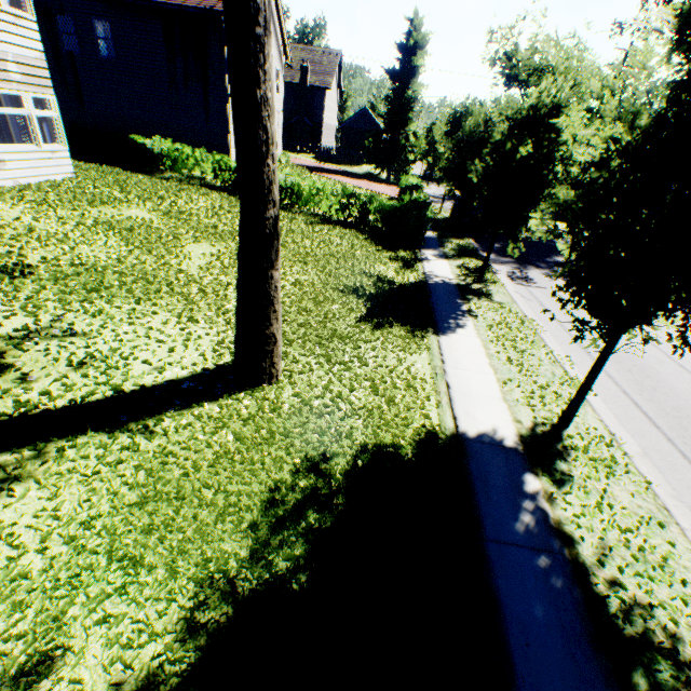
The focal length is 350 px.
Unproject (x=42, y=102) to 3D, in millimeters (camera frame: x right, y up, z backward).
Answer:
(-10115, 8131, -11539)

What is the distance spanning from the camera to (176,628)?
3086 mm

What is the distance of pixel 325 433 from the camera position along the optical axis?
544 centimetres

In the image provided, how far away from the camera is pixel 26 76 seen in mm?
10711

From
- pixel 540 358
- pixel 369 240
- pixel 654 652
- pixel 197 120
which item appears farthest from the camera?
pixel 197 120

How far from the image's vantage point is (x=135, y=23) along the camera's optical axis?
1752 centimetres

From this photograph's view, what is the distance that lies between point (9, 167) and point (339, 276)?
35.2 ft

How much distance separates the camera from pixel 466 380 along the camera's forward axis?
24.8 feet

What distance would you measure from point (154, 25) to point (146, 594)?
80.7 ft

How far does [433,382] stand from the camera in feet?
24.2

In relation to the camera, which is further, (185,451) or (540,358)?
(540,358)

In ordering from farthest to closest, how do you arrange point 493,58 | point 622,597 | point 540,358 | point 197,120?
1. point 493,58
2. point 197,120
3. point 540,358
4. point 622,597

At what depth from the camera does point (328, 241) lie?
1430 centimetres

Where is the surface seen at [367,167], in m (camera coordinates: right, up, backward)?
(2.68, 21.54, -41.91)

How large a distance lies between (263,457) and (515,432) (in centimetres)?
452

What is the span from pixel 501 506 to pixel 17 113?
1663cm

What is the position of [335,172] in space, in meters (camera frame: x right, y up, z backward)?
(-1.03, 17.48, -34.84)

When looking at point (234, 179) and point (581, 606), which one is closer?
point (581, 606)

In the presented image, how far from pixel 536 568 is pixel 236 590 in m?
3.55

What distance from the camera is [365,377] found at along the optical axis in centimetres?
705

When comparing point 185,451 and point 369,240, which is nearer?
point 185,451

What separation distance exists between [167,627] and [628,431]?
27.3ft

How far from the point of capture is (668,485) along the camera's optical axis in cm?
588
